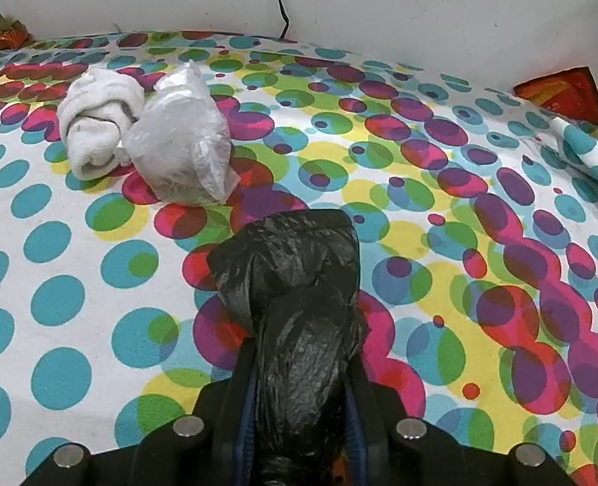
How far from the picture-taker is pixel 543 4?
9.10 inches

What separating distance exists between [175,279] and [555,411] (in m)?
0.159

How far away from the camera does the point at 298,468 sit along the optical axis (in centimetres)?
8.2

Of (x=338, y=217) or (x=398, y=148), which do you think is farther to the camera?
(x=398, y=148)

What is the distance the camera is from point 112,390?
117mm

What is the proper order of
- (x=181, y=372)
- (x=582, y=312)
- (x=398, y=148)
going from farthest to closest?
(x=398, y=148) → (x=582, y=312) → (x=181, y=372)

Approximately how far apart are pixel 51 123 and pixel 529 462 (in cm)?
28.6

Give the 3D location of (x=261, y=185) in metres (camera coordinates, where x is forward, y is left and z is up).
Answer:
(0.187, 0.018, 0.028)

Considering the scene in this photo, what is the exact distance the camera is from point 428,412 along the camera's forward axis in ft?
0.397

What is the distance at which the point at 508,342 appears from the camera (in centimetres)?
14.0

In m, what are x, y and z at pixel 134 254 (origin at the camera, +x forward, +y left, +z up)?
(0.154, 0.068, -0.005)

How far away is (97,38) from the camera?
30.6cm

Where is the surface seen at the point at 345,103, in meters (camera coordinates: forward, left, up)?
(0.245, -0.031, 0.090)

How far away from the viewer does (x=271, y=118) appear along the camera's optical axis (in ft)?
0.745

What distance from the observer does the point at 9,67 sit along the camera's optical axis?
10.60 inches

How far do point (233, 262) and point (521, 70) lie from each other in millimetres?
307

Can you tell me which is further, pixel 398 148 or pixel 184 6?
pixel 184 6

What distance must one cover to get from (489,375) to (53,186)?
0.221 metres

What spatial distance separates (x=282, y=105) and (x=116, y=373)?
0.599 ft

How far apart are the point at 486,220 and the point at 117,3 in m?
0.360

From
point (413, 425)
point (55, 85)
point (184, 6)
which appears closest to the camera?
point (413, 425)

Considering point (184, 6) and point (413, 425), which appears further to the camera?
point (184, 6)

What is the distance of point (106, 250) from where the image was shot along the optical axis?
0.507 feet
